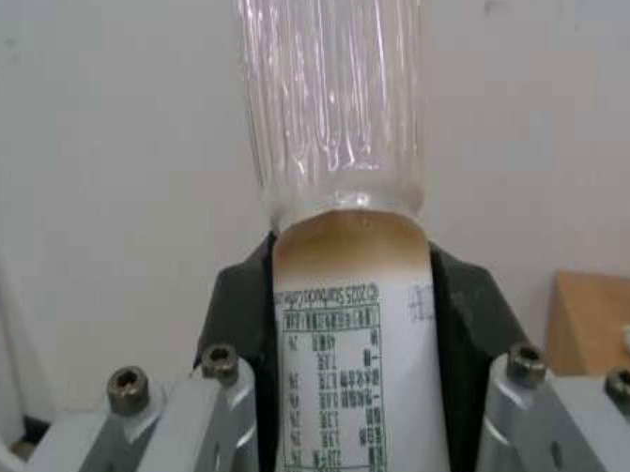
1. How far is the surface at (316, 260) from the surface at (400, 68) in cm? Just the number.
4.5
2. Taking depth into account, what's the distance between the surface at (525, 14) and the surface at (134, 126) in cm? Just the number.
60.9
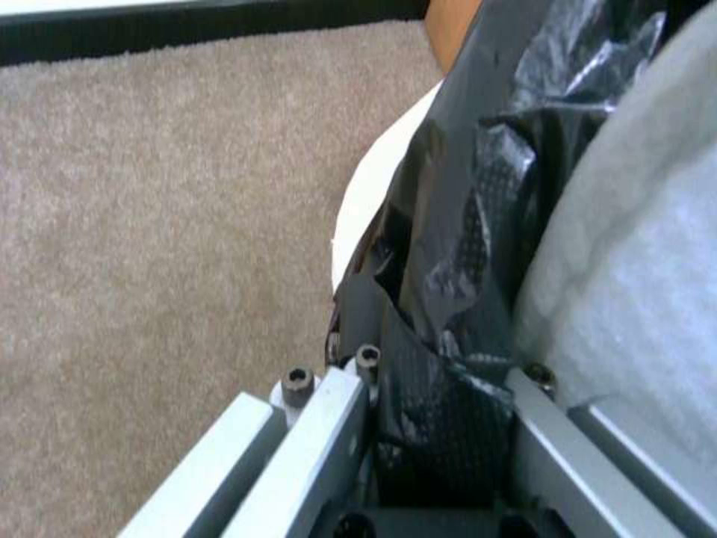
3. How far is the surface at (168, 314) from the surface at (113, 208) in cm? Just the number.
12.4
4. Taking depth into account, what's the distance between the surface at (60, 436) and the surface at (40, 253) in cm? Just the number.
15.7
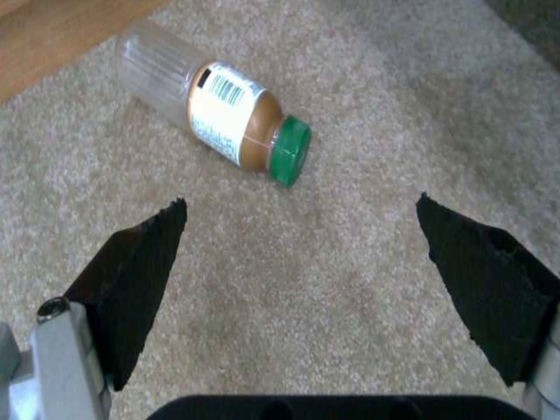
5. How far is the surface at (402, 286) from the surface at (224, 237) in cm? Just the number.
14.5
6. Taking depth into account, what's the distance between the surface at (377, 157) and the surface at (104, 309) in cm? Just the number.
23.1
